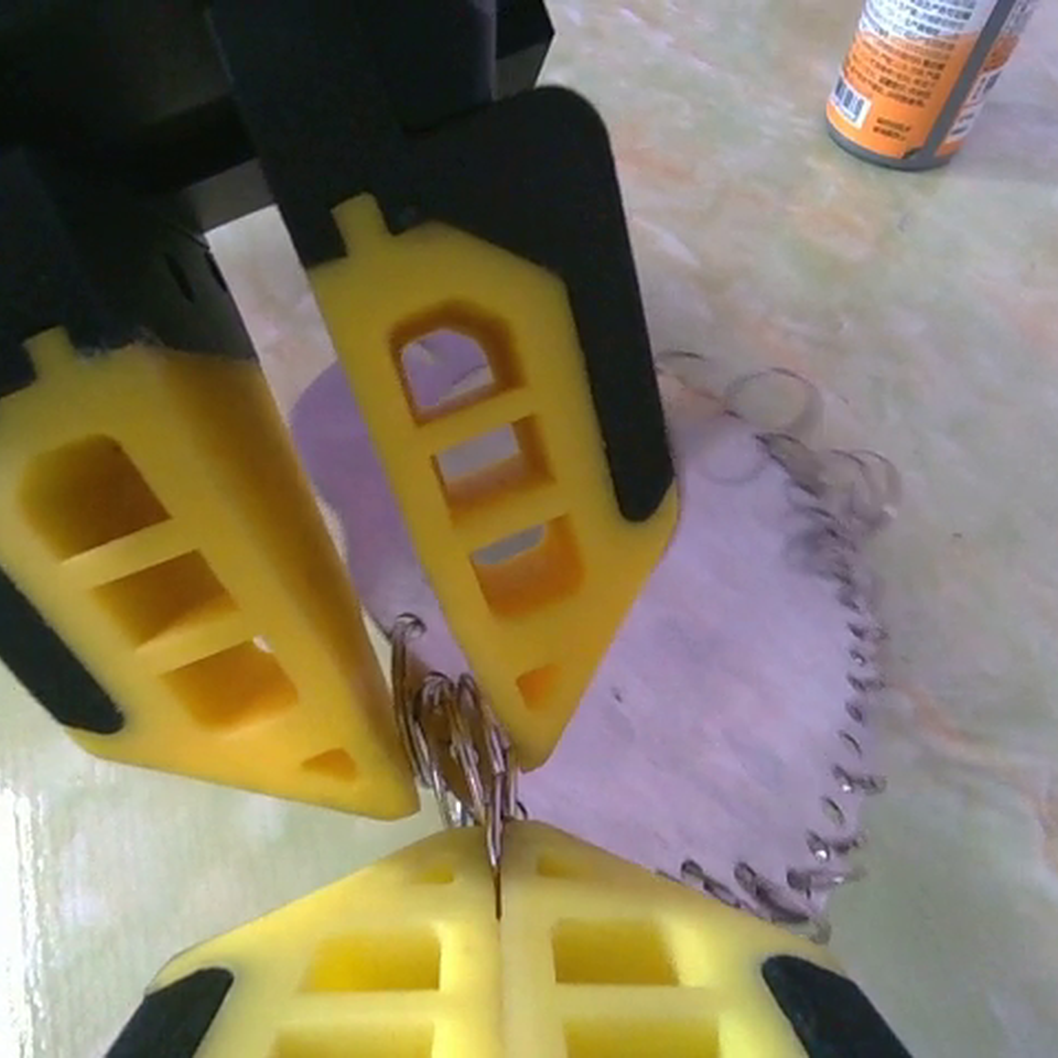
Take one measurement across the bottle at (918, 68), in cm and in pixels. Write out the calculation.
True size ~ 5.0 cm
Endpoints: (854, 44), (988, 94)
Size in pixels = sqrt((988 - 854)**2 + (94 - 44)**2) = 143 px
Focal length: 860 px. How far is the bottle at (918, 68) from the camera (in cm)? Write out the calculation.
Distance = focal length * true size / size in pixels = 860 * 5.0 / 143 = 30.1 cm
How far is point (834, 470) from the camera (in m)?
0.235
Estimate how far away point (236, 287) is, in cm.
26.6
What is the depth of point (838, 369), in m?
0.258
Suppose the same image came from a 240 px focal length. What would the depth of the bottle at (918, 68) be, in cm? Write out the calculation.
Distance = focal length * true size / size in pixels = 240 * 5.0 / 143 = 8.4 cm
